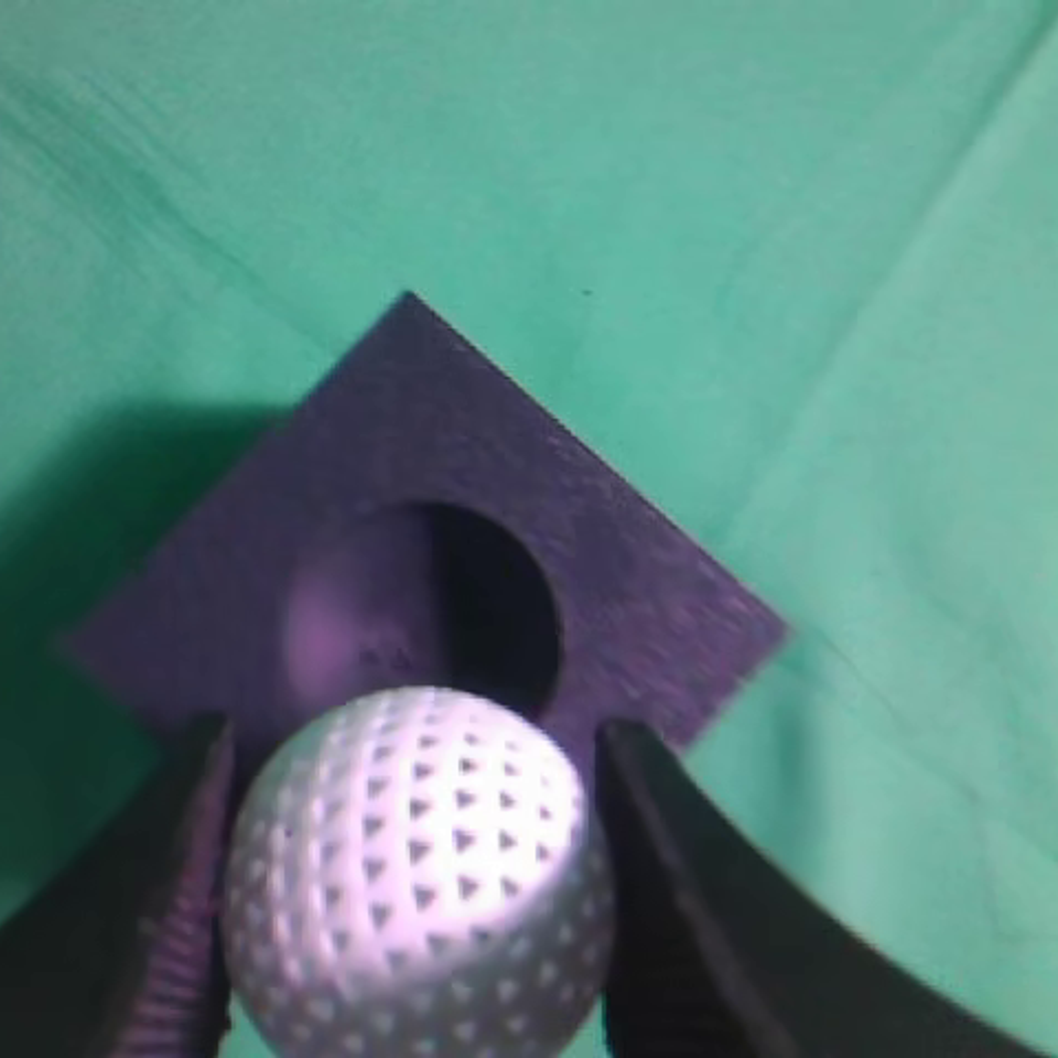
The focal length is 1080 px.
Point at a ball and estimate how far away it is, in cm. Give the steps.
Pixel: (422, 878)
Endpoints: (228, 872), (607, 872)
Size in the image = 607 - 228 = 379 px
Physical size ~ 3.4 cm
Depth = focal length * physical size / size in the image = 1080 * 3.4 / 379 = 9.7 cm
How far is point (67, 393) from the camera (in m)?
0.266
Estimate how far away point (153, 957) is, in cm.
7.3
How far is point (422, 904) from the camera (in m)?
0.093
